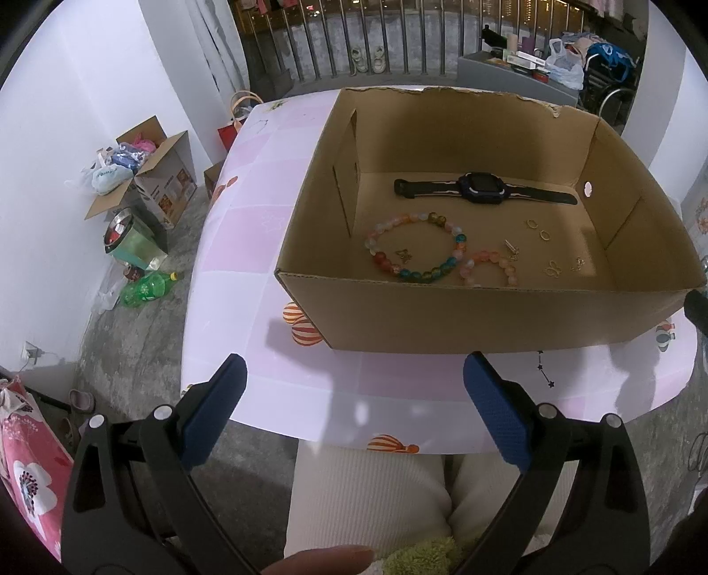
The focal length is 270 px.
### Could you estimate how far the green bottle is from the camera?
31.4 inches.

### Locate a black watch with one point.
(483, 189)

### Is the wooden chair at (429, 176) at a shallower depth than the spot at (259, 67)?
Not in view.

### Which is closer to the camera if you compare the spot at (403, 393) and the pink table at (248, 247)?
The spot at (403, 393).

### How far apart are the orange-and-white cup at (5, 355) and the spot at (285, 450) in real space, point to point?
Not in frame.

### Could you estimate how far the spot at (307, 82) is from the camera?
70.2 inches.

